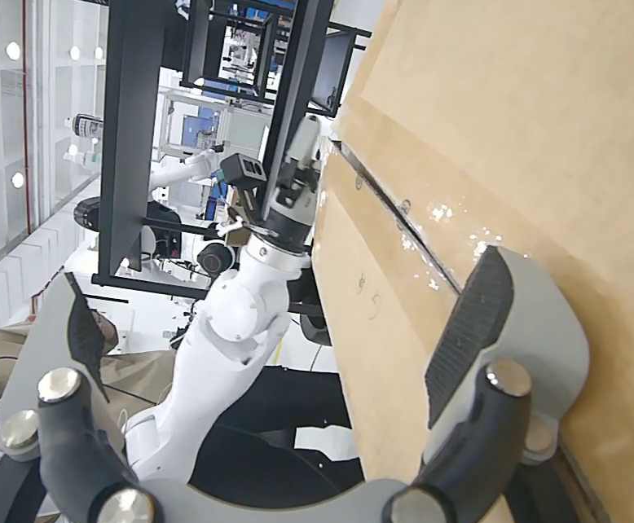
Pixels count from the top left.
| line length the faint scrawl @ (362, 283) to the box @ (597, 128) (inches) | 6.1 |
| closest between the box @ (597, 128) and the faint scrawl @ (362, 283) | box |
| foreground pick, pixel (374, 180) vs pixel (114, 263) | pixel (374, 180) |
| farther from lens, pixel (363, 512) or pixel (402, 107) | pixel (402, 107) |
